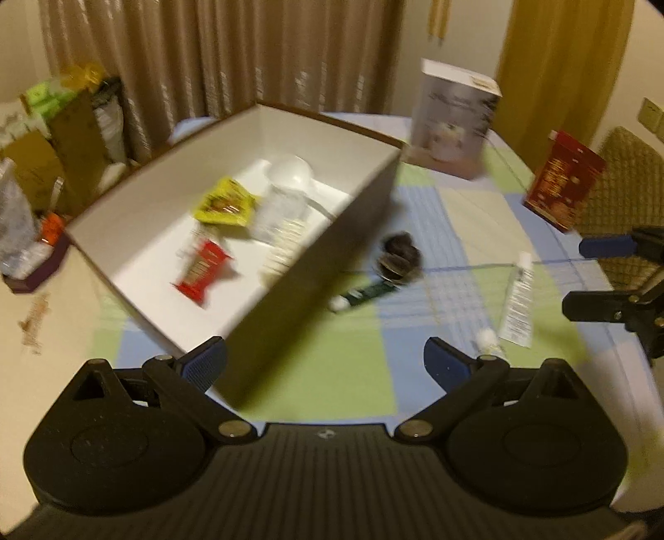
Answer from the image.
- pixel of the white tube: (518,307)
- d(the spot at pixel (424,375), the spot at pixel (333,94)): 59.7 inches
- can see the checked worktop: yes
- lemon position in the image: not visible
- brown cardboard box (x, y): (315,258)
